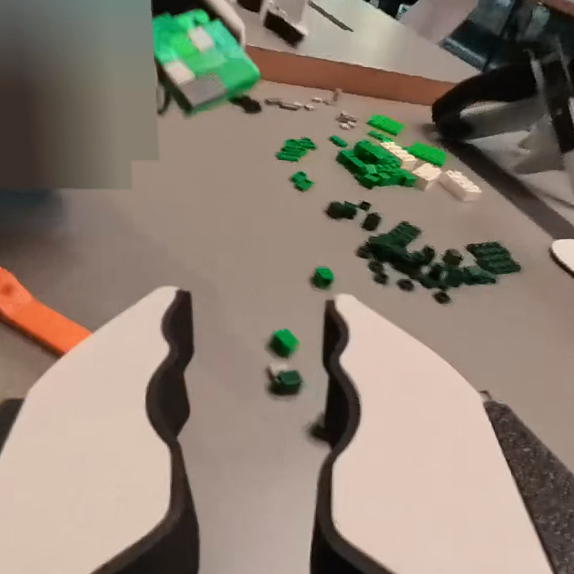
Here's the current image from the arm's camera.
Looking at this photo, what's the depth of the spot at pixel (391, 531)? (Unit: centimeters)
7.0 centimeters.
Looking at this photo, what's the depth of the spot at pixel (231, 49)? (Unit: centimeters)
20.1 centimeters.
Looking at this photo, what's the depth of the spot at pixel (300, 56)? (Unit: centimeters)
59.2 centimeters.
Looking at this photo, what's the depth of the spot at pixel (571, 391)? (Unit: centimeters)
30.6 centimeters.
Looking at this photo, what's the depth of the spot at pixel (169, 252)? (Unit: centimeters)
30.1 centimeters.
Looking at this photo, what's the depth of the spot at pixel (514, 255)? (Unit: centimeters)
42.7 centimeters.
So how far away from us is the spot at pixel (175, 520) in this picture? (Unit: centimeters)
6.9 centimeters.
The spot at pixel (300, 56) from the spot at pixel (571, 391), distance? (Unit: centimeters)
42.6 centimeters.
